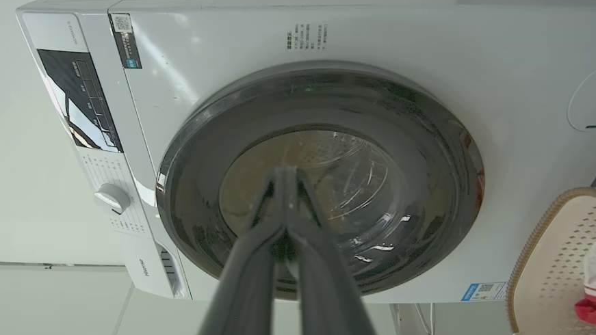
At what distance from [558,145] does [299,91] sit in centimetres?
39.6

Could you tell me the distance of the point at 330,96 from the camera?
396mm

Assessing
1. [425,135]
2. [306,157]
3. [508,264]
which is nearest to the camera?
[425,135]

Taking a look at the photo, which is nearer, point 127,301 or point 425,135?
point 425,135

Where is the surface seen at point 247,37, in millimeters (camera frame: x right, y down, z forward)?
(-59, -150, 385)

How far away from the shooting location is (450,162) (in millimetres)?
462

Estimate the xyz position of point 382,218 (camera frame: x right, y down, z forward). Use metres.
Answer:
(0.146, 0.088, 0.602)

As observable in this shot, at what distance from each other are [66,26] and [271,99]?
25.8 centimetres

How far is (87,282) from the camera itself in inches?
57.57

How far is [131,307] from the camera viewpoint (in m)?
1.358

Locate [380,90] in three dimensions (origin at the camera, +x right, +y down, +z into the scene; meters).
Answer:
(0.093, -0.089, 0.391)

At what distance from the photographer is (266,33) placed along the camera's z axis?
1.256ft

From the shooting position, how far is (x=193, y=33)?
1.245ft

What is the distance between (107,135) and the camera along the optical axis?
0.478 m

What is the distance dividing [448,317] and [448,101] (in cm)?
95.8

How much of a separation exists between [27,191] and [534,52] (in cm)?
159.9

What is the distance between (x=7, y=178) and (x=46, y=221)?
24.0 centimetres

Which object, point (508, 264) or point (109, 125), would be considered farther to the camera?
point (508, 264)

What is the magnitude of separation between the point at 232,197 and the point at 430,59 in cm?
35.0

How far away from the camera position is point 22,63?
3.093 ft

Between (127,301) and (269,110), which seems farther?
(127,301)

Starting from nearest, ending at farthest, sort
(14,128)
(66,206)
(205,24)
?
(205,24) → (14,128) → (66,206)

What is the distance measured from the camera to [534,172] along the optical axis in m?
0.528
